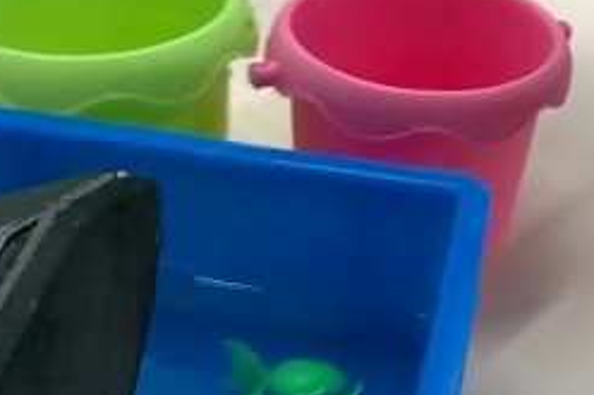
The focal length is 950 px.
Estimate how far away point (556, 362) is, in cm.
35.7
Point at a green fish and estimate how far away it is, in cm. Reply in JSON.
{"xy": [298, 381], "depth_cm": 30.5}
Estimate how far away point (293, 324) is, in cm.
32.5
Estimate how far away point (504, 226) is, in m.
0.391
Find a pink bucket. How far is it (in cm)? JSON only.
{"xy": [405, 65], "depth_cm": 41.5}
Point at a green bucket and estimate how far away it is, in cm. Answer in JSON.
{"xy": [32, 5], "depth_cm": 38.7}
